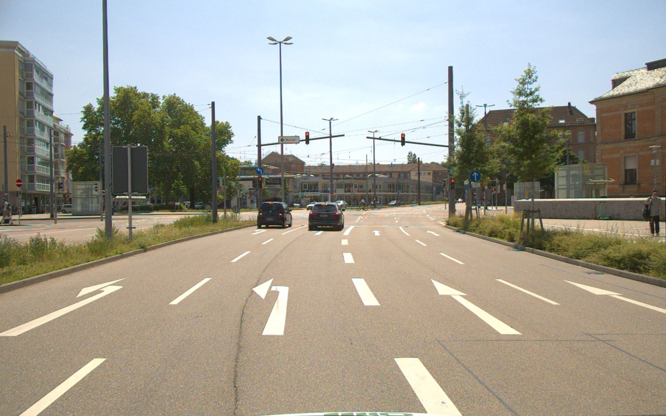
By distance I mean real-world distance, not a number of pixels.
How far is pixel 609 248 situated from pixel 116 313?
11484 mm

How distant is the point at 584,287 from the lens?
10.6 m

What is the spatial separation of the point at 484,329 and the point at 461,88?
1054 inches

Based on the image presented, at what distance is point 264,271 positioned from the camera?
1263cm

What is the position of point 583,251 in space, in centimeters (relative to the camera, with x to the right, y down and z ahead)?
(668, 122, 1527)

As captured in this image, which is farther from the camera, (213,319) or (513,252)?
(513,252)

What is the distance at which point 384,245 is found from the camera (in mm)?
20348

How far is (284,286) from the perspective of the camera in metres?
10.2

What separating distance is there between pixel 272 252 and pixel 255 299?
26.5 feet

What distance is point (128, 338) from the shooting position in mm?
6367

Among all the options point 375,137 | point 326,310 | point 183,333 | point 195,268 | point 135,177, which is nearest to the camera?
point 183,333

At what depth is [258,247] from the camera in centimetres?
1887

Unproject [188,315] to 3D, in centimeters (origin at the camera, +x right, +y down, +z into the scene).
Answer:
(-205, 145, 770)

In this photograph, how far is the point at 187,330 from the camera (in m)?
6.64

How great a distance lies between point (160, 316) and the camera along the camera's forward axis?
25.1 feet

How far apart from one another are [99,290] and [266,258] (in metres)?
6.01

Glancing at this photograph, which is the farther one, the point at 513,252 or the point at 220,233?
the point at 220,233

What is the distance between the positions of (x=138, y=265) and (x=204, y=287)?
4354 millimetres

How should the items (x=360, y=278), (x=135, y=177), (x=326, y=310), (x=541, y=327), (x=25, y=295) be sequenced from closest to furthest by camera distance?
(x=541, y=327) < (x=326, y=310) < (x=25, y=295) < (x=360, y=278) < (x=135, y=177)

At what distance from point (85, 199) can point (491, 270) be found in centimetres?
7028

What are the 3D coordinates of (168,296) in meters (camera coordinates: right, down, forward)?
(-2.77, 1.43, 9.16)

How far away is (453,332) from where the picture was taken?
6.75 meters

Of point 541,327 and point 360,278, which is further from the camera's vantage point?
point 360,278
